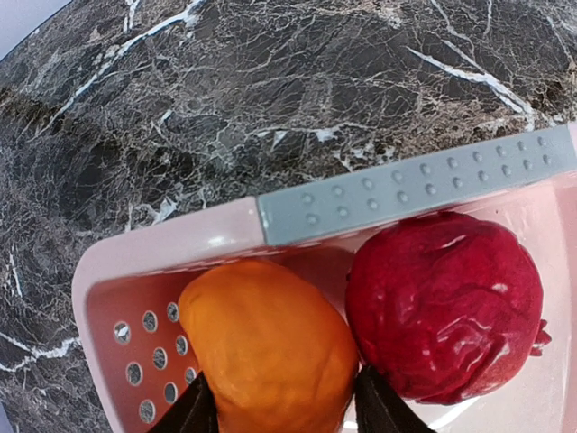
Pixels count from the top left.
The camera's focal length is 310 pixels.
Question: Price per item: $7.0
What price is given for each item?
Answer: The price given is $7.0 per item.

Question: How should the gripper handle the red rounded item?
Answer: Grip it gently around its sides.

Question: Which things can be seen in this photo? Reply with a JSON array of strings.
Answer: ["orange rounded object", "red rounded object", "pale pink basket with holes", "grey dotted strip", "dark marbled surface with white veins", "black gripper fingers"]

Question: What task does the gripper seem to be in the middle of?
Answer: It seems to be picking up or placing an item in a basket.

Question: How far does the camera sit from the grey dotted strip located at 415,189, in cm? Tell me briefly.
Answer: 5.9 cm or so.

